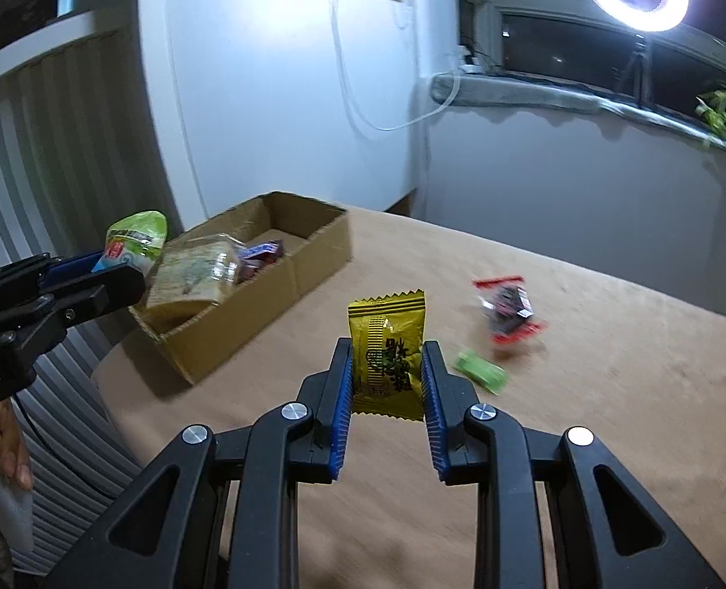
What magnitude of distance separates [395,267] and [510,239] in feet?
1.85

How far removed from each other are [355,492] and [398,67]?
0.80m

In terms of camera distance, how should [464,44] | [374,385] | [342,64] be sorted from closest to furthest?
1. [374,385]
2. [342,64]
3. [464,44]

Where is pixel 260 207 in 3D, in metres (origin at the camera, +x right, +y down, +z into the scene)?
(-0.153, -0.127, 0.456)

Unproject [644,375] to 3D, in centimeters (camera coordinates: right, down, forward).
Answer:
(26.6, 8.5, 21.9)

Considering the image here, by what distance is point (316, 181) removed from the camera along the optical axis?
56.8 cm

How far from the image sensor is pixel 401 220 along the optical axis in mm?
473

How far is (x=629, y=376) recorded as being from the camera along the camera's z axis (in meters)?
0.22

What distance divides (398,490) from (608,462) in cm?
17.0

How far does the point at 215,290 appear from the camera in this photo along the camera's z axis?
0.986 ft

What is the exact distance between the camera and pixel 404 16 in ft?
1.86

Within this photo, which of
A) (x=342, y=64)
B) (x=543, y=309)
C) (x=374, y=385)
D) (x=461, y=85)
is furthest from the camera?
(x=461, y=85)

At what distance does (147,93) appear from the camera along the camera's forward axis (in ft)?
0.85

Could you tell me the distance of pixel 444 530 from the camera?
0.542 feet

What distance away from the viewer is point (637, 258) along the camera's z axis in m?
0.60

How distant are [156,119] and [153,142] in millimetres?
33

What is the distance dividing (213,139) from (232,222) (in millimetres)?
122

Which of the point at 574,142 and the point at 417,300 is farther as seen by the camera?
the point at 574,142

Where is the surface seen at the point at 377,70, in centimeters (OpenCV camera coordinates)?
(2.3, -47.1, 57.5)

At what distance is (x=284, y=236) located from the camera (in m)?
0.46

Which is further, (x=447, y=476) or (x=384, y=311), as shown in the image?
(x=384, y=311)

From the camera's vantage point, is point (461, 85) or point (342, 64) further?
point (461, 85)

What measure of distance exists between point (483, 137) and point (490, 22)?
2.858ft
